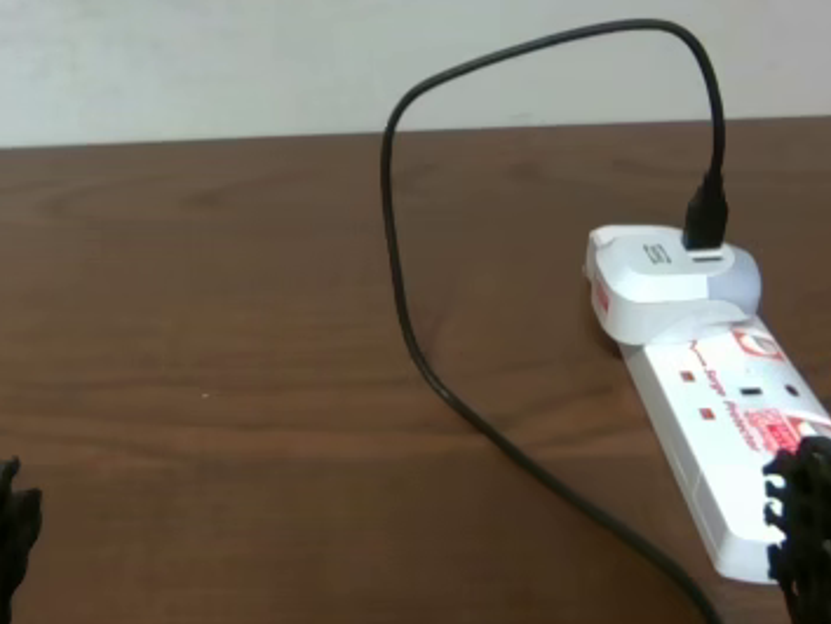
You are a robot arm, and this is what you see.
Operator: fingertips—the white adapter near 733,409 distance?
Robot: About 24.3 centimetres
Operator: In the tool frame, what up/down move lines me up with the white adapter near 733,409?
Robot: Down: 10.8 centimetres
